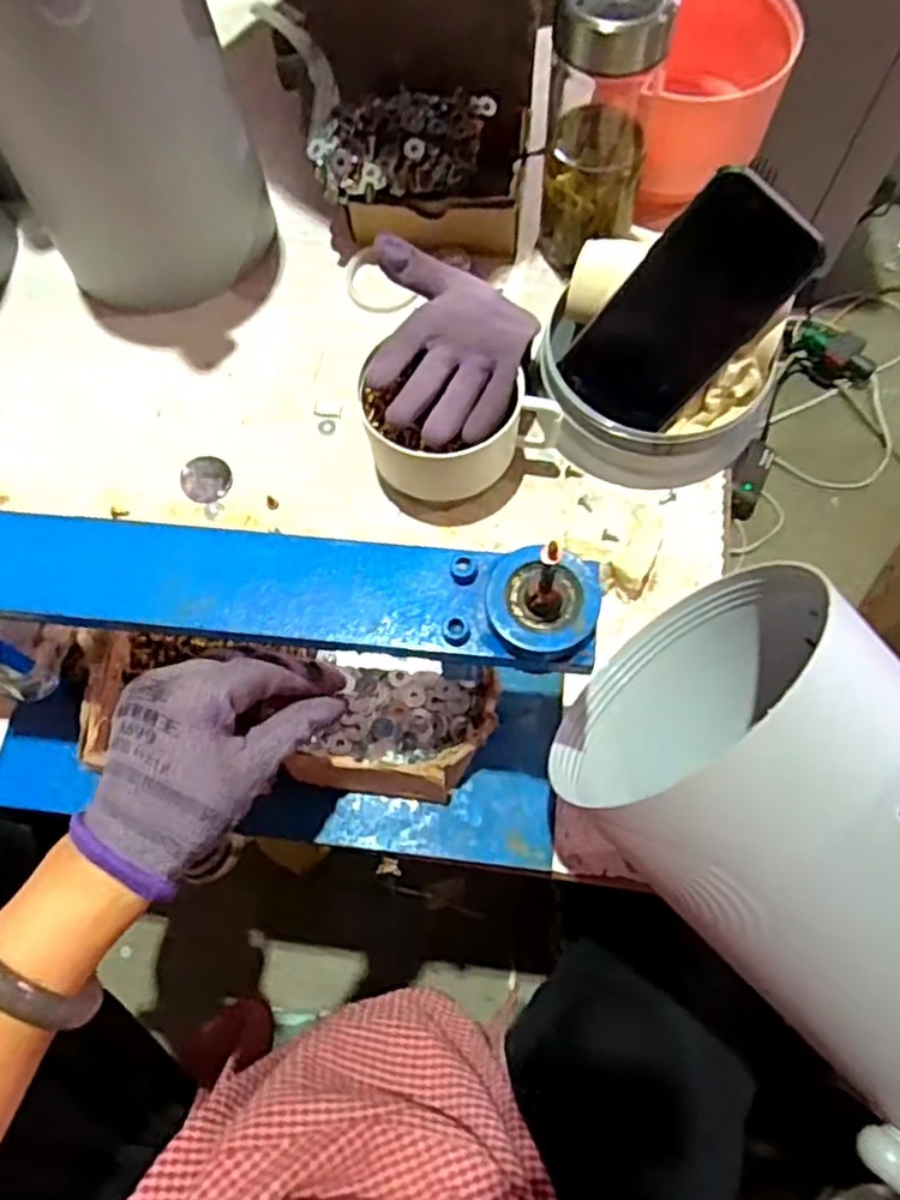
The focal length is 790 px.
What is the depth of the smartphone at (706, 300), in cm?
50.8
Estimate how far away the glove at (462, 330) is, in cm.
51.8
